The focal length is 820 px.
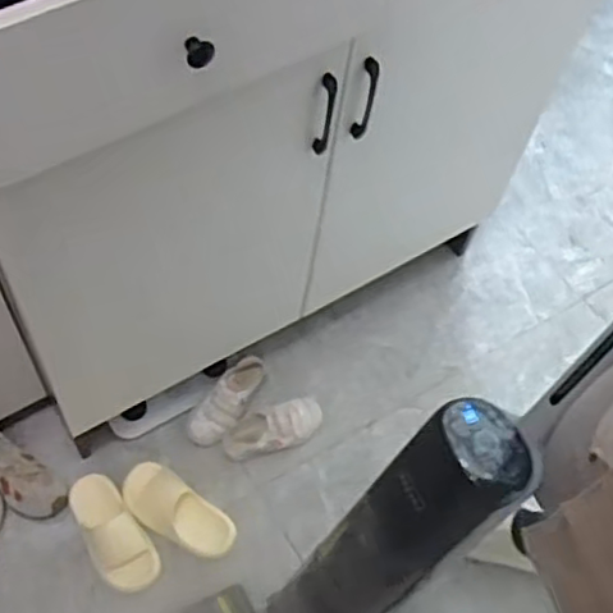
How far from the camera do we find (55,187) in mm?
805

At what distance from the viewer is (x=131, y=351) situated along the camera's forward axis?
4.119 feet

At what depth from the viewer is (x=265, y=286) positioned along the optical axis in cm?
131.4

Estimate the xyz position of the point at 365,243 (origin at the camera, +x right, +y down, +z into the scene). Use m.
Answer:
(0.096, -0.105, 1.371)

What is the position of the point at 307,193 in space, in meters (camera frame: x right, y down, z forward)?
(0.000, -0.159, 1.154)

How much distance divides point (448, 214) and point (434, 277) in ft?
1.011

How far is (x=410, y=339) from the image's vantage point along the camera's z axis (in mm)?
1678

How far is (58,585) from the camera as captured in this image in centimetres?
138.8

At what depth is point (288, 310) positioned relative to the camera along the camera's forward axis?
141.9cm

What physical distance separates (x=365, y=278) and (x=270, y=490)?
1.389ft

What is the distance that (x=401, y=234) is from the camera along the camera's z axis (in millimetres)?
1420

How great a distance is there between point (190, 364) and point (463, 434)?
2.038 ft

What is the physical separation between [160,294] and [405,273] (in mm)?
684

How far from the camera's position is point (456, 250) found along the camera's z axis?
70.38 inches

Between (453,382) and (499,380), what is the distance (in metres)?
0.095

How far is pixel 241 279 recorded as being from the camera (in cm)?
125.8

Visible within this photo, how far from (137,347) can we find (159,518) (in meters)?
0.344

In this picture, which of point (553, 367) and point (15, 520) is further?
point (553, 367)

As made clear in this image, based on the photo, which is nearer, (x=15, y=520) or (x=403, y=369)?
(x=15, y=520)

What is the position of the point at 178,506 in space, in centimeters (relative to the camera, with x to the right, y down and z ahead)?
(-22.7, 35.1, 142.8)
